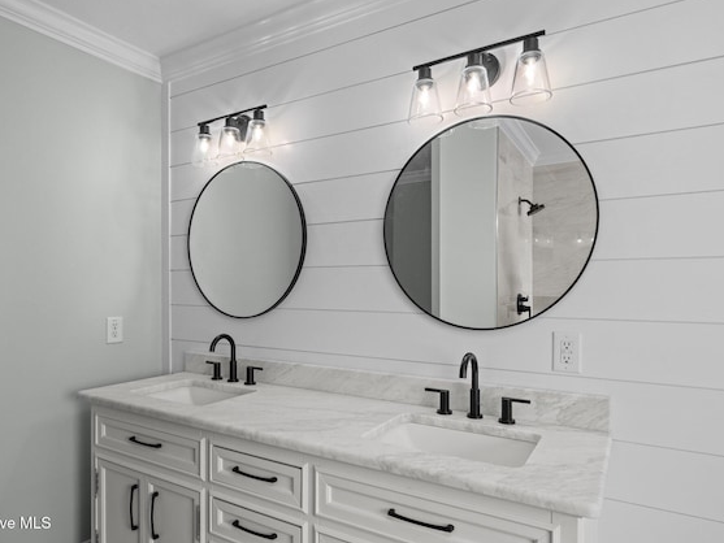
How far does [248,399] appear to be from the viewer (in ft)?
6.35

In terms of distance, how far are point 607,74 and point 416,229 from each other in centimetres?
79

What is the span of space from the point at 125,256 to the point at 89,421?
79 cm

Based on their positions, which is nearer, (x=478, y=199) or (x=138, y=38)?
(x=478, y=199)

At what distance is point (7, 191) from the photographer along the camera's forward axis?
196cm

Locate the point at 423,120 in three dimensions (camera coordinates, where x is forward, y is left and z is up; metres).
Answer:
(1.86, -0.23, 0.57)

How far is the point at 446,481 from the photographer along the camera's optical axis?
1.20 metres

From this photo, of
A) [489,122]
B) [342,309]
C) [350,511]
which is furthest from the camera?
[342,309]

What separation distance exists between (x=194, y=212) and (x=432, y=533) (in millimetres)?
1888

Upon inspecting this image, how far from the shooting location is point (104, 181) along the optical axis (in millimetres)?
2325

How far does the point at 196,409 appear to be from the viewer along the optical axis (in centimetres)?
176

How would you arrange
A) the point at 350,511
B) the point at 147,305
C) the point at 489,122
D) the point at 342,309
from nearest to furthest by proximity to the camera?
the point at 350,511, the point at 489,122, the point at 342,309, the point at 147,305

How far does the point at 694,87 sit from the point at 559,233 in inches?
21.2

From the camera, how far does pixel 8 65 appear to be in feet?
6.46

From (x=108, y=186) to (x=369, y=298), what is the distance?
140 centimetres

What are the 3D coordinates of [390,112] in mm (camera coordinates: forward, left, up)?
(1937, -111, 623)

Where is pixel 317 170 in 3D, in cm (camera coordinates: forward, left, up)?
(213, 19, 44)

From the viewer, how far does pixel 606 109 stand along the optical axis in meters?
1.56

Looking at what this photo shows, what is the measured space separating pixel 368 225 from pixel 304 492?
101 cm

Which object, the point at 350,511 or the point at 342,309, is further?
the point at 342,309

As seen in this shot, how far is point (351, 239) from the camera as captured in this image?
2035 millimetres

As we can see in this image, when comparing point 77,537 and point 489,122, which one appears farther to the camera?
point 77,537

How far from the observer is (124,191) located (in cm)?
242
